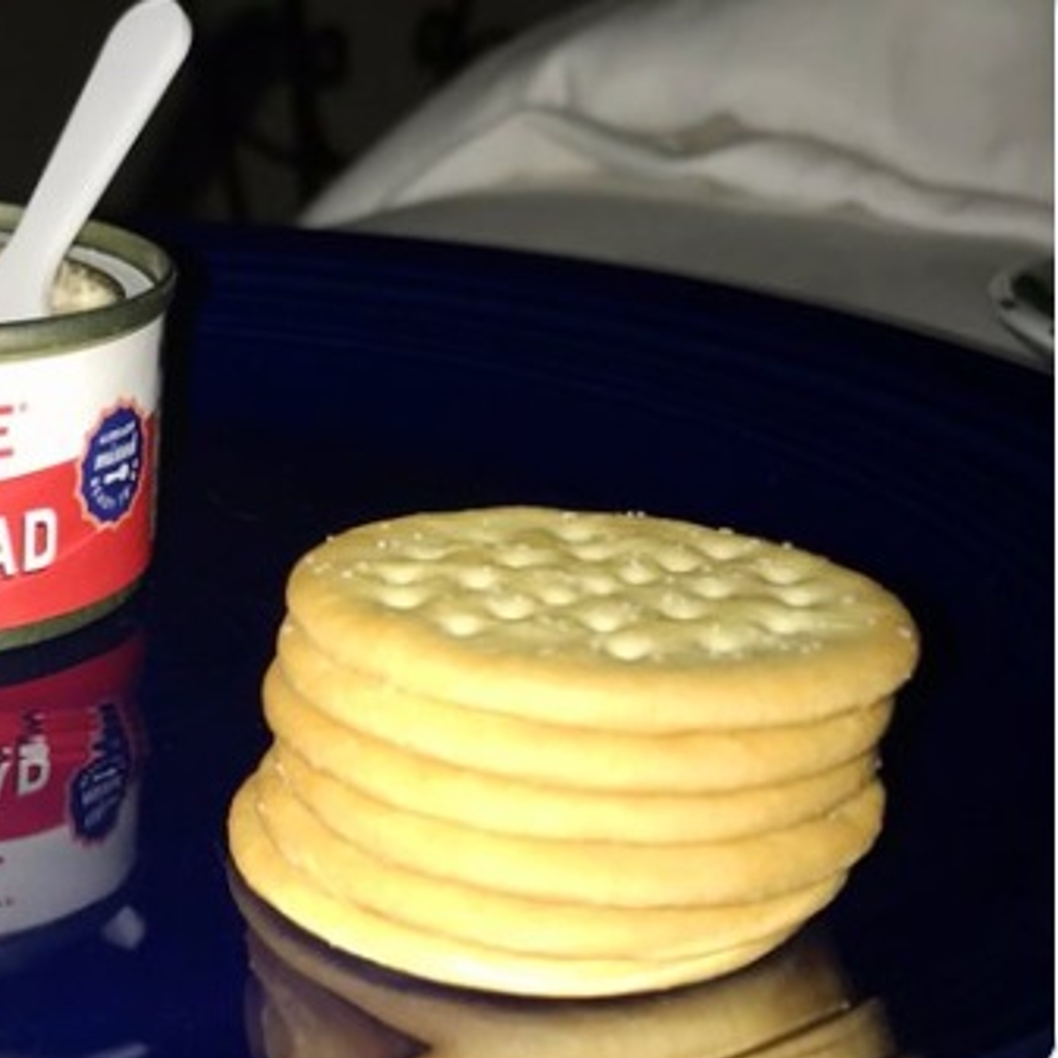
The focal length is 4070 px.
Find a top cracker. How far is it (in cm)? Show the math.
Pixel: (601, 620)
Edges: (287, 588), (915, 651)
Span in the image = √((915 − 287)² + (651 − 588)²) = 631 px
True span ≈ 5.5 cm
Depth = focal length × true span ÷ span in the image = 4070 × 5.5 ÷ 631 = 35.5 cm
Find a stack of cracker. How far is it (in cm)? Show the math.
Pixel: (569, 748)
Edges: (243, 786), (890, 711)
Span in the image = √((890 − 243)² + (786 − 711)²) = 651 px
True span ≈ 5.6 cm
Depth = focal length × true span ÷ span in the image = 4070 × 5.6 ÷ 651 = 35.0 cm
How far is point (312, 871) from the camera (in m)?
0.357
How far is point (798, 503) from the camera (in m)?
0.467
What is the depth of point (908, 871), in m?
0.369
